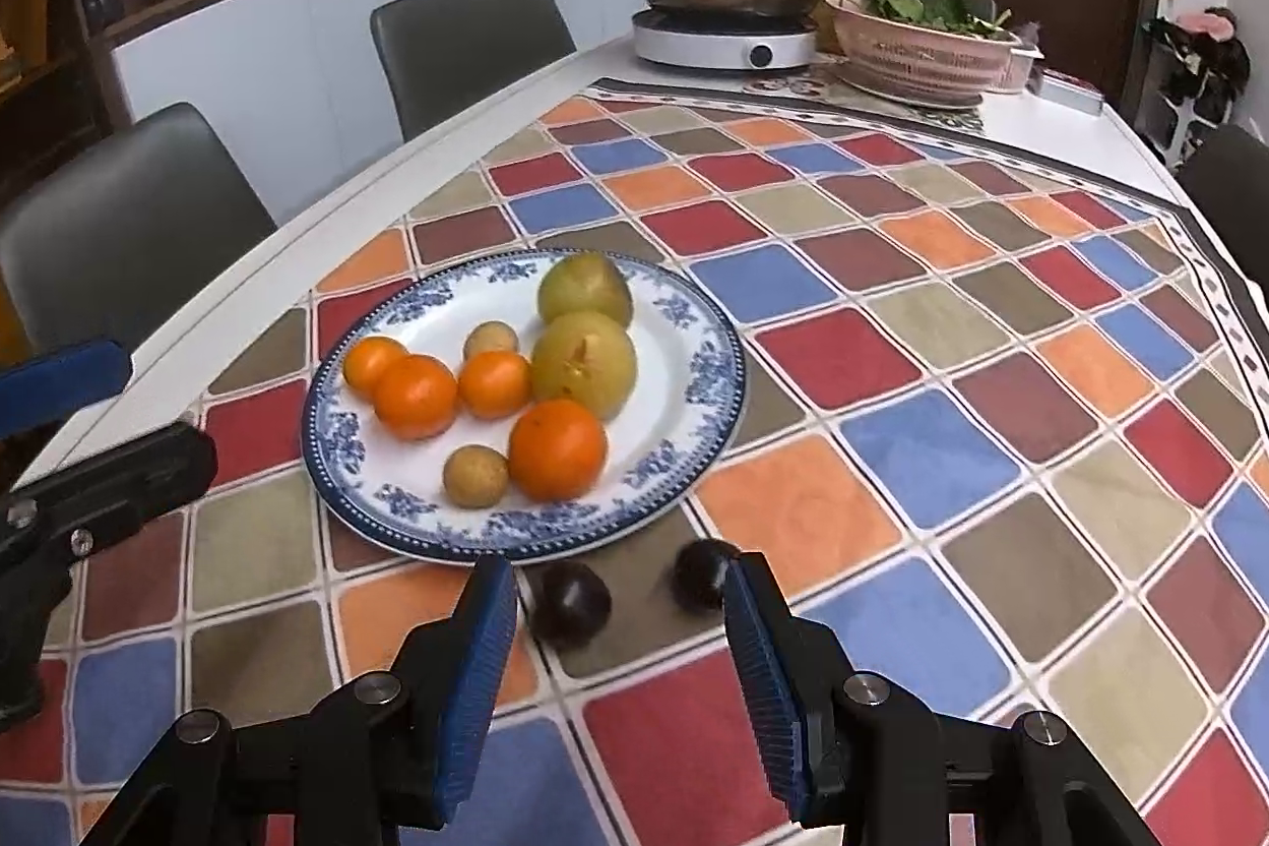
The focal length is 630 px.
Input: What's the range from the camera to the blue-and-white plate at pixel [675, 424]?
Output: around 10.8 in
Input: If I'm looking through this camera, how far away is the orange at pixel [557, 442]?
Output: around 9.4 in
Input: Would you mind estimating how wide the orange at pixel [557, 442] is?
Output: around 1.5 in
